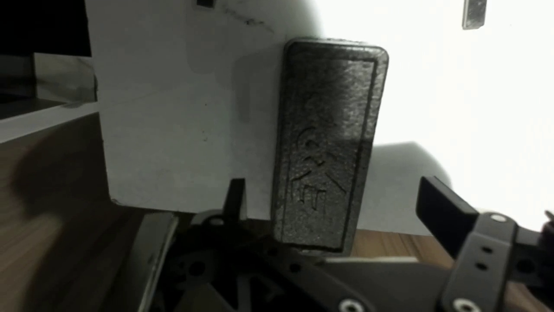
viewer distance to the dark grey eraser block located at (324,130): 18.1cm
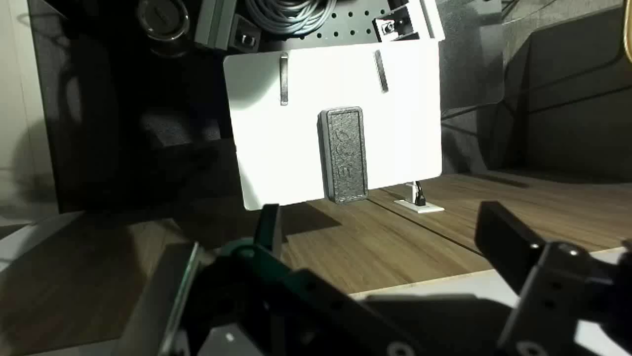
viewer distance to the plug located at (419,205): 108.6cm
